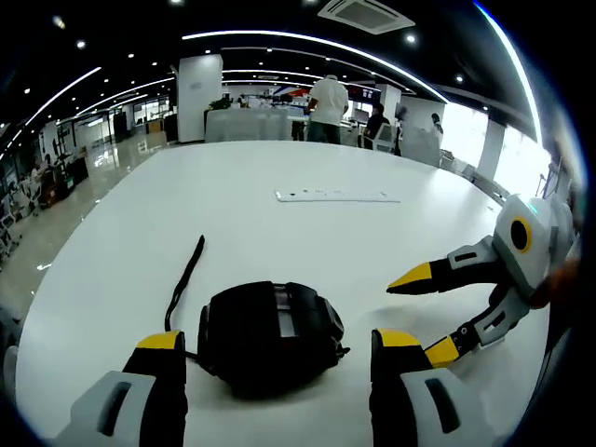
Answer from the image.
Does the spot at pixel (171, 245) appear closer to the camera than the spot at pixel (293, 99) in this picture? Yes
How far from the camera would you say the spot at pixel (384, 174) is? The spot at pixel (384, 174) is at a depth of 0.576 meters.
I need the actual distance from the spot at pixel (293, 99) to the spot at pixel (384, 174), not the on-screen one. The actual distance between the spot at pixel (293, 99) and the spot at pixel (384, 174) is close to 5.600 meters.
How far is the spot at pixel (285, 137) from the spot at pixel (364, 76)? Between the spot at pixel (285, 137) and the spot at pixel (364, 76), the distance is 6.136 meters.
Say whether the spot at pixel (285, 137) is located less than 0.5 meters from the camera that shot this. No
